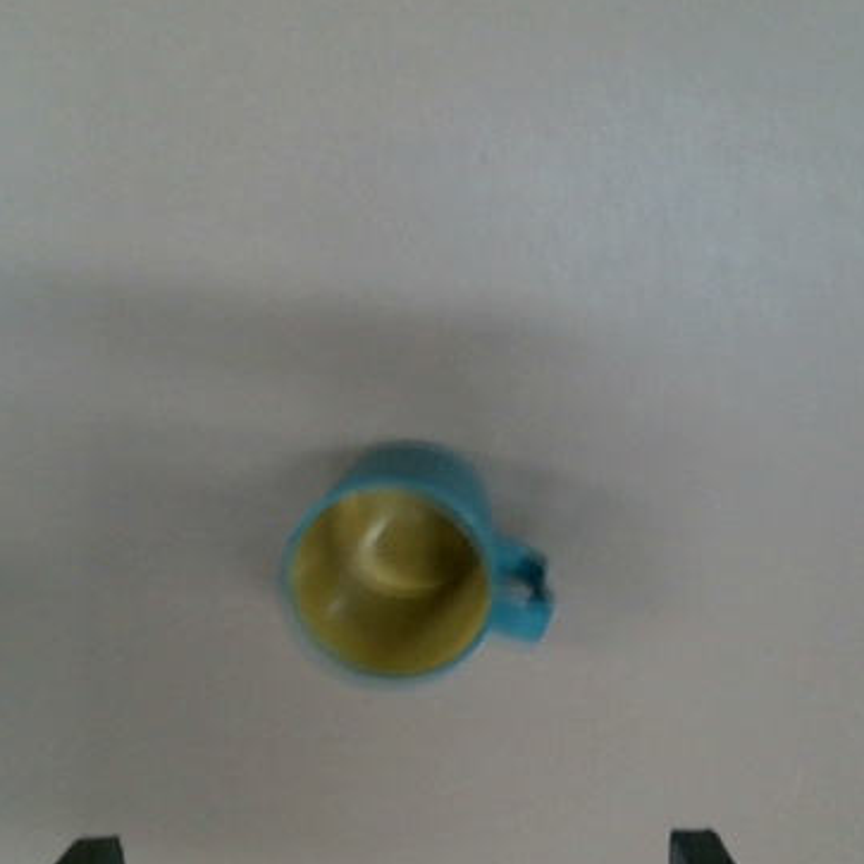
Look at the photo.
Compared with the jaws, the cup is off to the left.
The approach depth from the fingertips to the cup is about 27.7 cm.
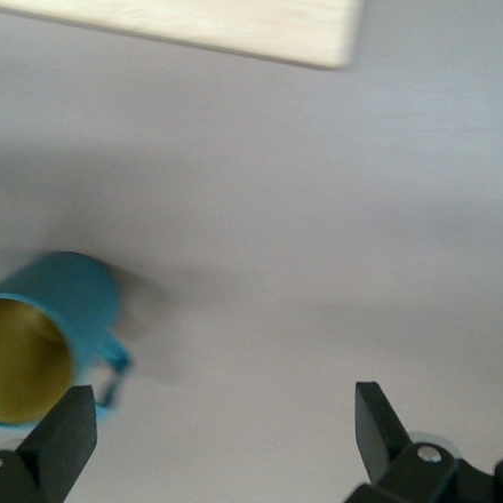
Compared with the jaws, the cup is off to the left.
The approach depth from the fingertips to the cup is about 12.7 cm.
